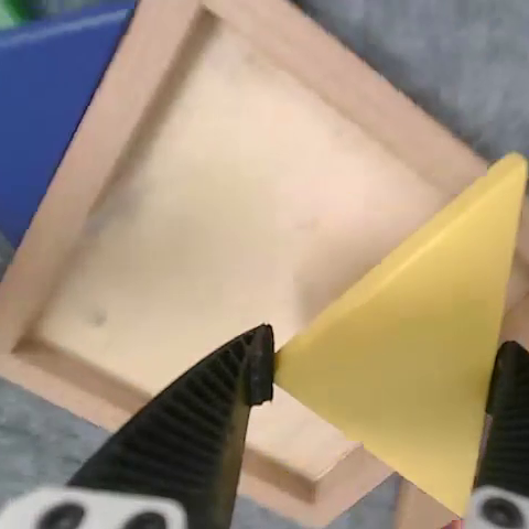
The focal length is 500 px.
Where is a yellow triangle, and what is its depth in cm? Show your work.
Location: (411, 352)
Edge pixels: (329, 306), (499, 336)
Apparent size = √((499 - 329)² + (336 - 306)²) = 173 px
True size ≈ 3.8 cm
Depth = focal length · true size / apparent size = 500 · 3.8 / 173 = 11.0 cm
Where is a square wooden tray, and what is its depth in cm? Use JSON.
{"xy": [78, 187], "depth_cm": 13.1}
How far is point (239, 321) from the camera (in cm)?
14.9
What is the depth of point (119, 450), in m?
0.09
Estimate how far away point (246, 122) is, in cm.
12.7
